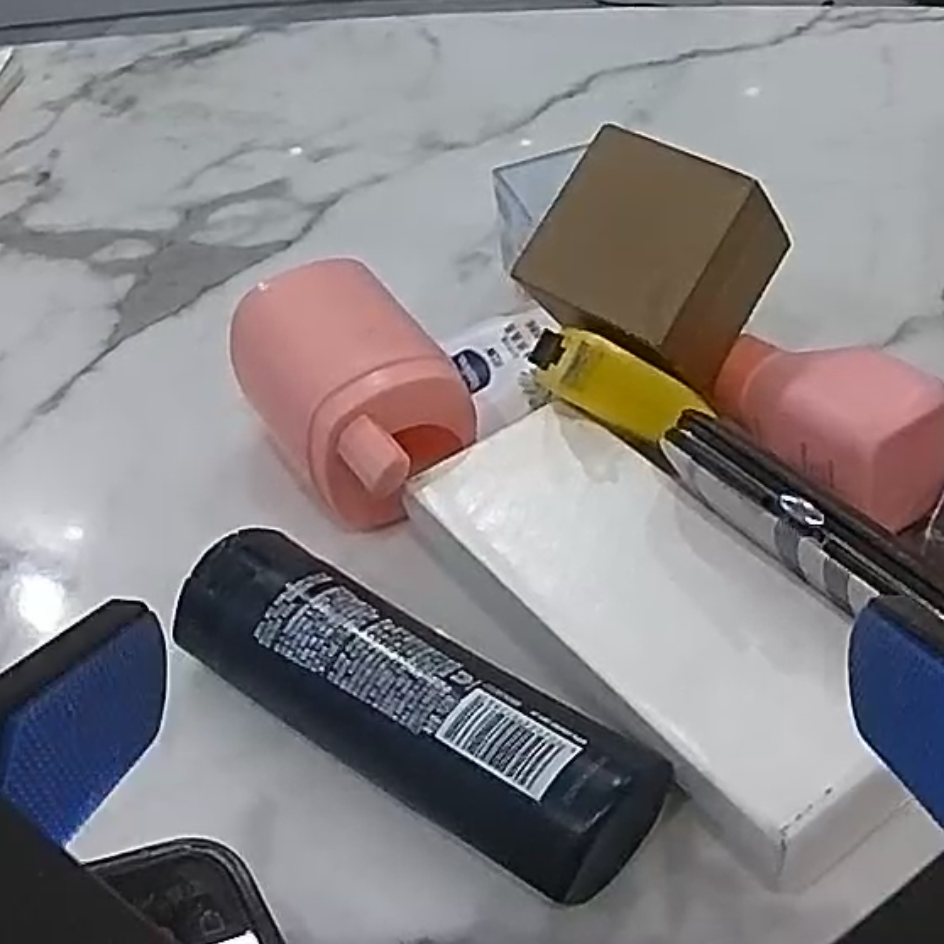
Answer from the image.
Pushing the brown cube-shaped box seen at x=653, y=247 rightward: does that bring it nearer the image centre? no
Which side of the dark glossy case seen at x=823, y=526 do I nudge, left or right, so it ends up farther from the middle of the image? left
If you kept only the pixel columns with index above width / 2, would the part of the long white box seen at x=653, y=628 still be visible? yes
